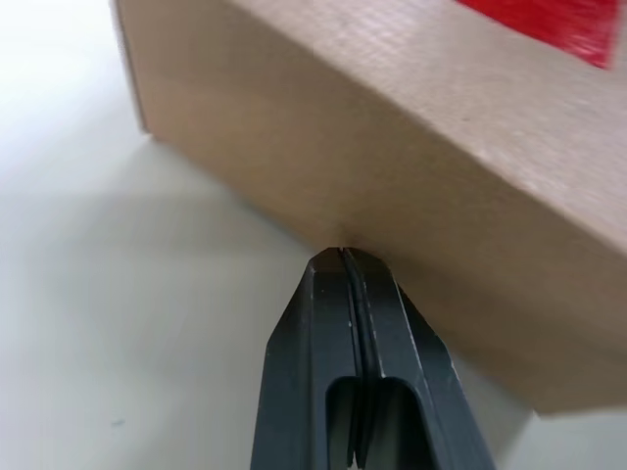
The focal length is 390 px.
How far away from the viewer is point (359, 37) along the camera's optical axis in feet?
0.220

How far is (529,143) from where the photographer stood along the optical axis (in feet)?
0.208

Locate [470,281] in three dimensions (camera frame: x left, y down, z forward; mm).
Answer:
(-32, 9, 78)

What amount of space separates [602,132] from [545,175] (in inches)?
0.80

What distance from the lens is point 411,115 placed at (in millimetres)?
61

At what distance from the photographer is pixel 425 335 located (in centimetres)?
6.4

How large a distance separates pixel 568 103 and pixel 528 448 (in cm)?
8.5

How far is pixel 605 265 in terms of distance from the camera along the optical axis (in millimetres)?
59

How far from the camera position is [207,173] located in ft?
0.401

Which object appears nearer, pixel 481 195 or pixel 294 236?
pixel 481 195

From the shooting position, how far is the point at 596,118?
0.071 m

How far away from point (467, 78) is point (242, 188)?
0.224ft

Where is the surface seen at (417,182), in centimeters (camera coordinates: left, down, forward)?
(-1.8, -1.0, 6.8)

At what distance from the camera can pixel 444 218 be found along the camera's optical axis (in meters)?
0.070

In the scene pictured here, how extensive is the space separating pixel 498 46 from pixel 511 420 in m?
0.092

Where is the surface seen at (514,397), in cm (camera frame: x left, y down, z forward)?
(-5.5, 4.4, 10.4)

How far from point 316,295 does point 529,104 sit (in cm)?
5.2

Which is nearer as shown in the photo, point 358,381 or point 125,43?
point 358,381

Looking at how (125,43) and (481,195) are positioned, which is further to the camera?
(125,43)

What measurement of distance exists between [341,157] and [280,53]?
0.070 feet

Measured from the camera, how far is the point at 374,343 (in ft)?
0.198
